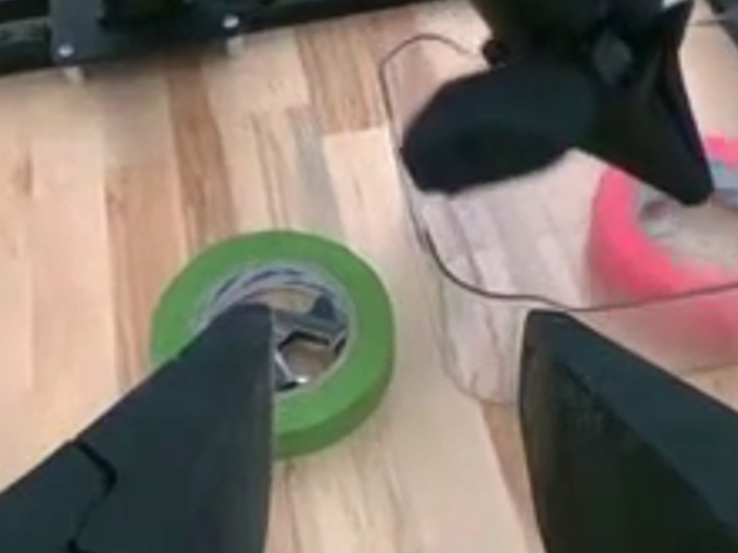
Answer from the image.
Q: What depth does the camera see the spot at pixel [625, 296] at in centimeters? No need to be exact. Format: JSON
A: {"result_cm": 56}
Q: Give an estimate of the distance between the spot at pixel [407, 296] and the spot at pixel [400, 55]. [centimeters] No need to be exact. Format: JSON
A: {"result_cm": 19}
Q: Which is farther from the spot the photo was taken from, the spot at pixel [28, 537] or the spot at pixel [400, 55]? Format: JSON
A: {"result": "spot at pixel [400, 55]"}
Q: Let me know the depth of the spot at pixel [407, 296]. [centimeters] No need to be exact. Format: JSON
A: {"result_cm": 59}
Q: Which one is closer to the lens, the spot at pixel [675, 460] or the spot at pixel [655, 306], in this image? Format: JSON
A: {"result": "spot at pixel [675, 460]"}
